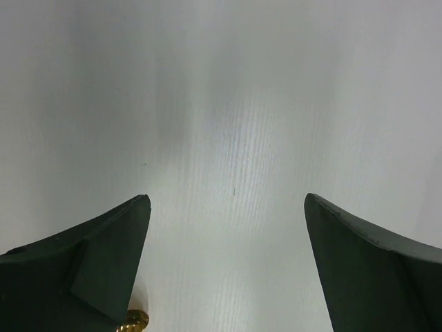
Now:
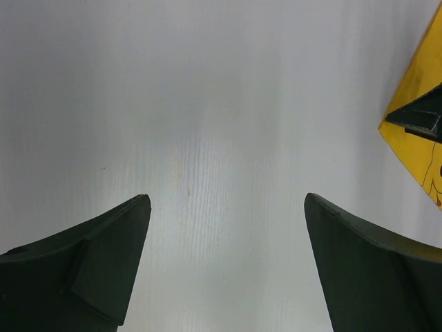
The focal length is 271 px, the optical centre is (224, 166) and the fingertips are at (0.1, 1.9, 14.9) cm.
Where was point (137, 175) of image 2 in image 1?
[180, 172]
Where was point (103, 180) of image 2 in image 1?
[145, 176]
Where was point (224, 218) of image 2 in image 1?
[270, 220]
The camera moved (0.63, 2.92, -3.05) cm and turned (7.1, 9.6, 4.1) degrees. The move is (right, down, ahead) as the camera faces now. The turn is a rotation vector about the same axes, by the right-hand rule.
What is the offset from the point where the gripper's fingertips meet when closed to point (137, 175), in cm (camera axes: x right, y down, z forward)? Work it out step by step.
Same point in image 1: (180, 172)
Lens distortion: small
Corrected for the turn = (180, 172) rotated by (-7.1, -9.6, -4.1) degrees = (133, 212)
Shift in y = 212 - 175 = 37 px
Pixels from centre = 212 - 166 = 46 px
Depth = (focal length × move down - pixels from centre × move ahead) / shift = (271 × 2.92 - 46 × (-3.05)) / 37 = (791.32 - (-140.3)) / 37 = 931.62 / 37 = 25.2 cm
Right of the camera = (x - centre x) × depth / focal length = (137 - 224) × 25.2 / 271 = -8.1 cm
Down from the camera = (y - centre y) × depth / focal length = (175 - 166) × 25.2 / 271 = 0.8 cm
Offset = (right, down, depth) - fingertips = (-8.1, 0.8, 25.2) - (0.1, 1.9, 14.9) = (-8.2, -1.1, 10.3) cm
Is that point where the fingertips would close? no
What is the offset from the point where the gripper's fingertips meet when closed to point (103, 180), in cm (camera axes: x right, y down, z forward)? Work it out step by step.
Same point in image 1: (145, 176)
Lens distortion: small
Corrected for the turn = (145, 176) rotated by (-7.1, -9.6, -4.1) degrees = (93, 220)
Shift in y = 220 - 180 = 40 px
Pixels from centre = 220 - 166 = 54 px
Depth = (focal length × move down - pixels from centre × move ahead) / shift = (271 × 2.92 - 54 × (-3.05)) / 40 = (791.32 - (-164.7)) / 40 = 956.02 / 40 = 23.9 cm
Right of the camera = (x - centre x) × depth / focal length = (103 - 224) × 23.9 / 271 = -10.7 cm
Down from the camera = (y - centre y) × depth / focal length = (180 - 166) × 23.9 / 271 = 1.2 cm
Offset = (right, down, depth) - fingertips = (-10.7, 1.2, 23.9) - (0.1, 1.9, 14.9) = (-10.8, -0.7, 9.0) cm
Is that point where the fingertips would close? no
